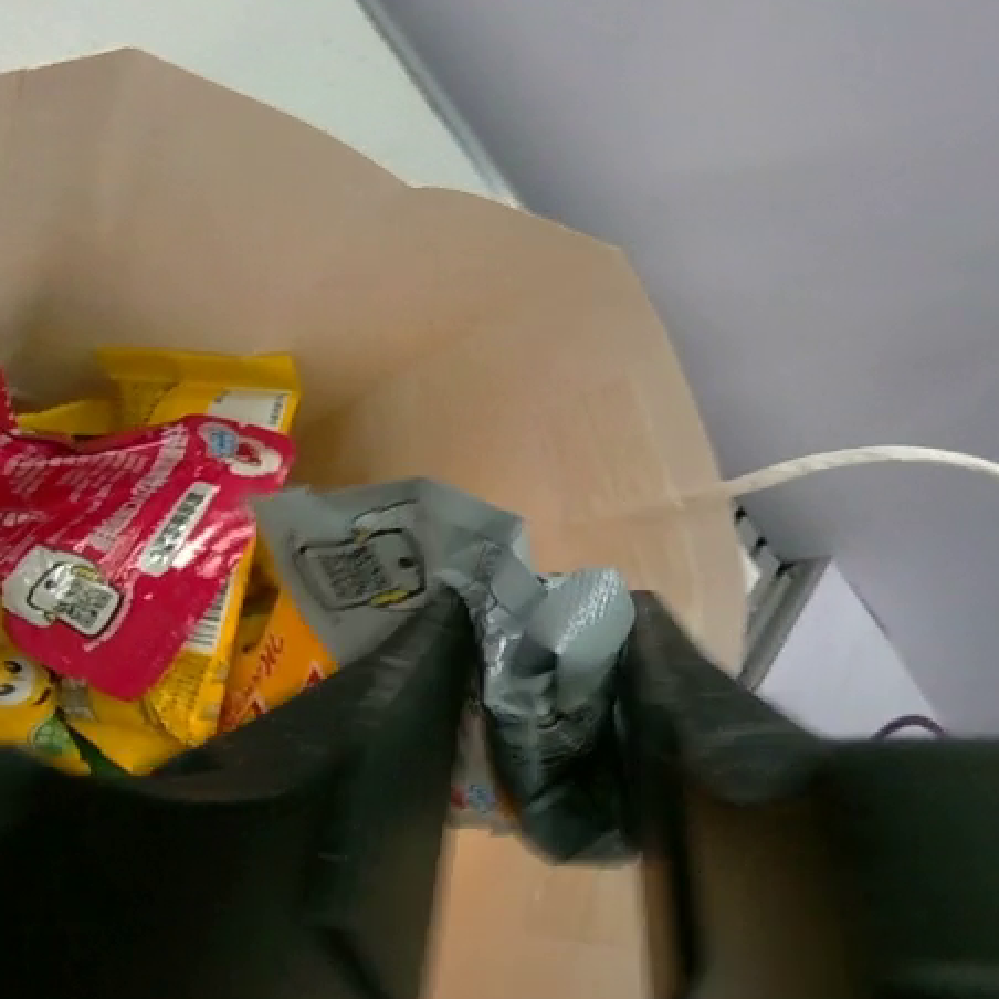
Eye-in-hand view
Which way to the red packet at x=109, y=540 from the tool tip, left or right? Left
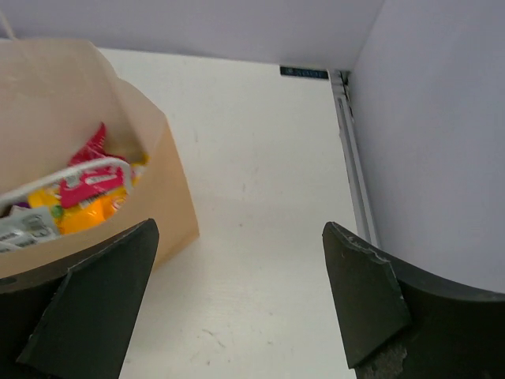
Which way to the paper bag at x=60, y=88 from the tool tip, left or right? Left
